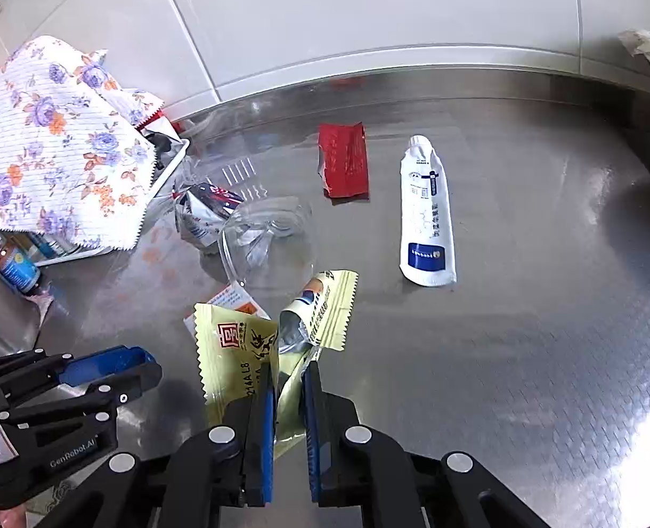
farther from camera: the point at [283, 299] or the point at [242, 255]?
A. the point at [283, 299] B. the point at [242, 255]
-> B
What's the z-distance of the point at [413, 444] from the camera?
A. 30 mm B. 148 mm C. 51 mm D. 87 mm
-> B
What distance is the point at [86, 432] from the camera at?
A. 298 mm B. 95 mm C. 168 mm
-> B
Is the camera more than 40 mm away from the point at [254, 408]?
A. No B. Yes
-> B
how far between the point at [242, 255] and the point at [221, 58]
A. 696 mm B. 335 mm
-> B
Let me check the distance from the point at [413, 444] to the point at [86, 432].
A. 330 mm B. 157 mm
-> B
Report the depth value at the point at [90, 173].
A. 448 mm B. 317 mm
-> B
